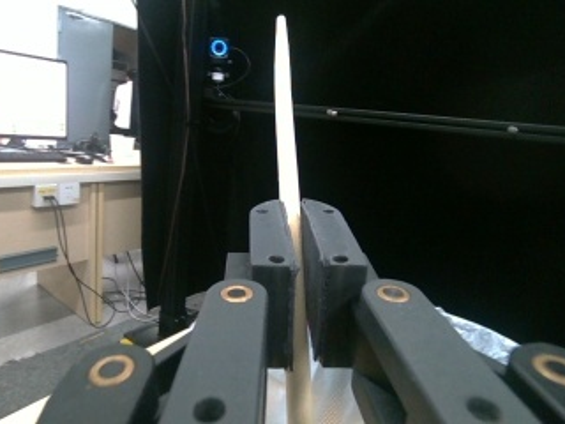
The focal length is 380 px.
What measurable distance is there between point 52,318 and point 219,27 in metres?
1.516

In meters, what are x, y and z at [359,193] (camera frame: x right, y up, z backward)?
(0.249, 0.061, -1.282)

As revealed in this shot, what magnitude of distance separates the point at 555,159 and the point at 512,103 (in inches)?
6.61

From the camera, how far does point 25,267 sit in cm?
142.4

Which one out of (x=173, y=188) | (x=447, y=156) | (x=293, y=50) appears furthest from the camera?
(x=173, y=188)

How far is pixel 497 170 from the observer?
1035 millimetres

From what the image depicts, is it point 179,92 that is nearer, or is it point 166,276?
point 179,92

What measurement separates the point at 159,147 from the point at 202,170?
0.199 meters

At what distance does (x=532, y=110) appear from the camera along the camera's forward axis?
0.967 metres

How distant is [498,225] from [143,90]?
121.4cm

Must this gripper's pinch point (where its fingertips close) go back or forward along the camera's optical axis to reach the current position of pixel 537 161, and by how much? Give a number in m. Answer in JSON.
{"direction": "forward", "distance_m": 0.867}

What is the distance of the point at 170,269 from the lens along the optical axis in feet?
5.283

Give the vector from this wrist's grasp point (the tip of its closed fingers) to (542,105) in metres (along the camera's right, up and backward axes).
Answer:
(0.615, 0.262, -0.840)

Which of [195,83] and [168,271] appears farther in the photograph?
[168,271]

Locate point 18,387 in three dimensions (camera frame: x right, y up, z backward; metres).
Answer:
(-0.938, -0.625, -1.282)

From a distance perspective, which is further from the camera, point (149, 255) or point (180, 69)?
point (149, 255)

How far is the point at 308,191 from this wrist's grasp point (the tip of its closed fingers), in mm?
1295

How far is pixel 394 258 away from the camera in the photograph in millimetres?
1240

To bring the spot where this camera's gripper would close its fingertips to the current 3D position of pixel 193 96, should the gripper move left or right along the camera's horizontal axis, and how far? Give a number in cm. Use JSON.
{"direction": "left", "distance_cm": 34.9}

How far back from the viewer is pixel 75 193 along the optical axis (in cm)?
150.3

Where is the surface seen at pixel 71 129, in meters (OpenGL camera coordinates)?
(-1.046, 0.407, -1.816)

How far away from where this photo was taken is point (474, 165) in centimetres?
106.3

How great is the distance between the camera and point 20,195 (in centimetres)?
134.5

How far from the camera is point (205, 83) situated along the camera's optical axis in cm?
151.8

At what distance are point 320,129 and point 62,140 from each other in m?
1.272

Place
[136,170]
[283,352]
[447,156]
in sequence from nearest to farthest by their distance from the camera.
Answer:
1. [283,352]
2. [447,156]
3. [136,170]

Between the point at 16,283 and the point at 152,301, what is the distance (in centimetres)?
97.0
